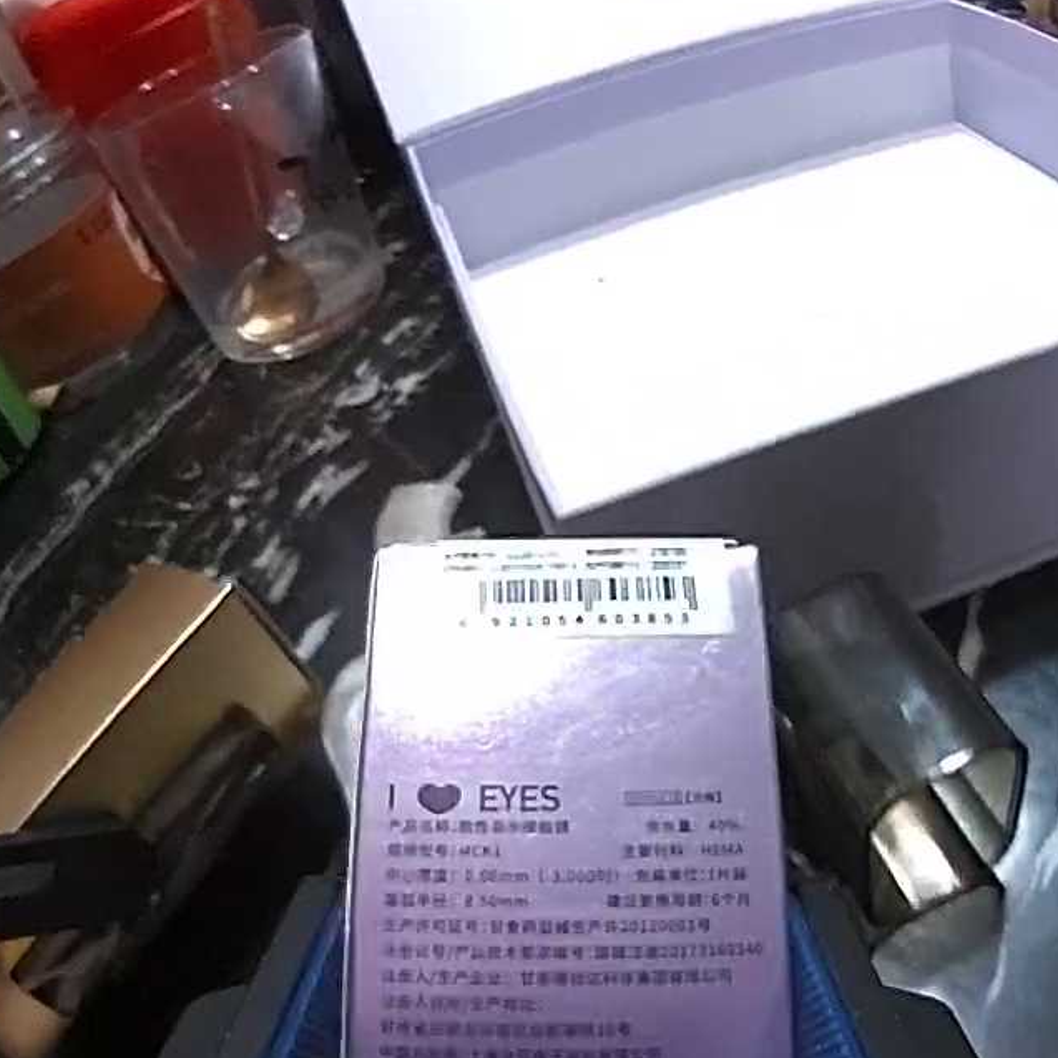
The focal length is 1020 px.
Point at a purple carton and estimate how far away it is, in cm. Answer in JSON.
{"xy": [567, 1053], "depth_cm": 10.3}
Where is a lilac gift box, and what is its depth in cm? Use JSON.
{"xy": [824, 266], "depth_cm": 30.6}
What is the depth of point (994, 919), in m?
0.167
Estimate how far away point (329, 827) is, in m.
0.219
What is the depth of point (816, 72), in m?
0.334
